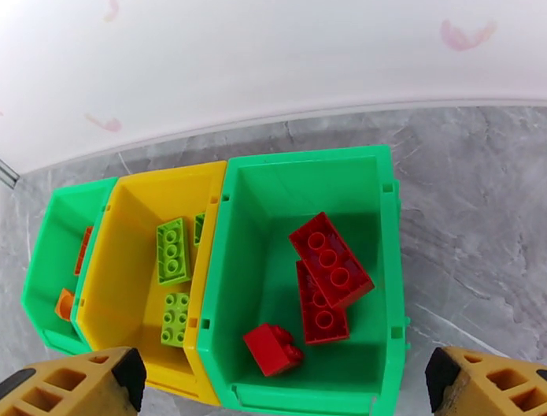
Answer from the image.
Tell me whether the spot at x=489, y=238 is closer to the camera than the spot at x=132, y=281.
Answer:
yep
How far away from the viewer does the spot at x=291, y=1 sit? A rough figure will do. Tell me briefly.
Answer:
262 mm.
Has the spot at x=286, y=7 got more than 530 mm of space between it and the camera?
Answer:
nope
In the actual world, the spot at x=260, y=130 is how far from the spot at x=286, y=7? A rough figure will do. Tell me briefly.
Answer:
That's roughly 144 mm.
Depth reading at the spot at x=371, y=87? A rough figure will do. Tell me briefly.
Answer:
Looks like 338 mm.
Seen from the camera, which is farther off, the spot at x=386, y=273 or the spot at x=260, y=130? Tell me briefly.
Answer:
The farther one is the spot at x=260, y=130.
